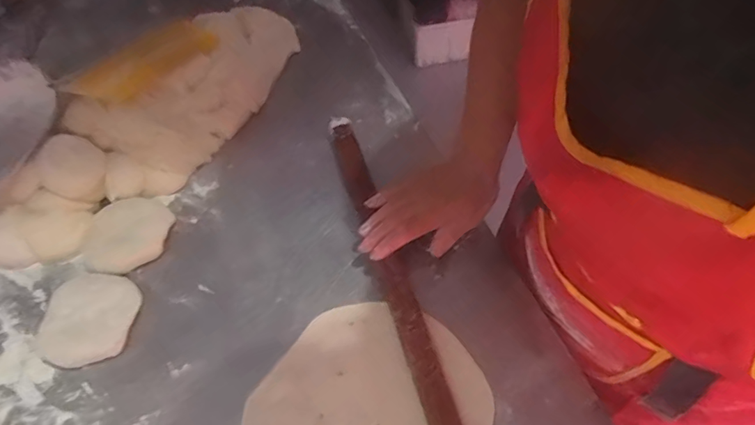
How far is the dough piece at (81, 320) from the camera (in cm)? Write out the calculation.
Edges: (36, 352), (141, 292)
Real size ≈ 12.8 cm
Apparent size = √((141 - 36)² + (352 - 292)²) = 121 px
Focal length ≈ 470 px
Distance = focal length · real size / apparent size = 470 · 12.8 / 121 = 49.7 cm
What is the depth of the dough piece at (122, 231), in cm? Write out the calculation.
Edges: (85, 236), (167, 235)
Real size ≈ 9.8 cm
Apparent size = √((167 - 85)² + (236 - 235)²) = 82 px
Distance = focal length · real size / apparent size = 470 · 9.8 / 82 = 56.2 cm
